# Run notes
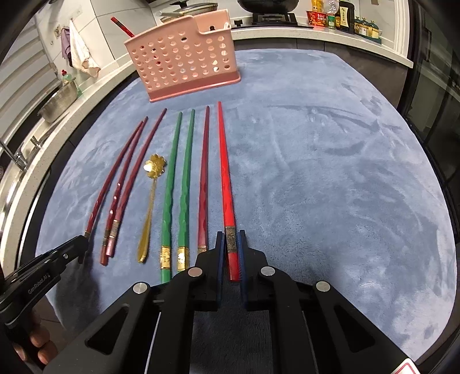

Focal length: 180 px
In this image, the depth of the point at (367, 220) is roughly 11.6 centimetres.
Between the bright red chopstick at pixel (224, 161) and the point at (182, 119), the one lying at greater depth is the point at (182, 119).
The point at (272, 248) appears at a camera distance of 12.4 centimetres.
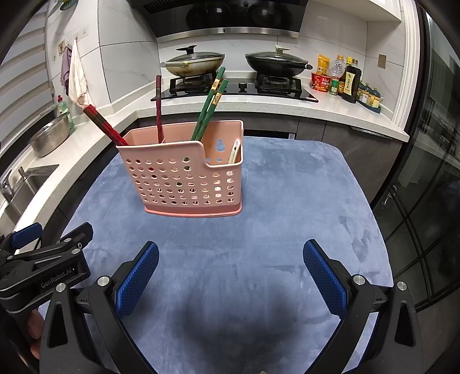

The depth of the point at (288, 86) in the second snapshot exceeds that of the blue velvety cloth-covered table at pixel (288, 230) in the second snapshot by 45.5 centimetres.
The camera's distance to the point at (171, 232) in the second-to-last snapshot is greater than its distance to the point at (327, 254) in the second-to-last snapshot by 3.4 centimetres.
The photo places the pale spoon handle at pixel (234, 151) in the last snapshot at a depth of 27.2 centimetres.
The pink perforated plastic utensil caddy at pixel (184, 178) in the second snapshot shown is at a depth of 24.7 centimetres.
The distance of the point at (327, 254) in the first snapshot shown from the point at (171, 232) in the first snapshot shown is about 12.7 centimetres.
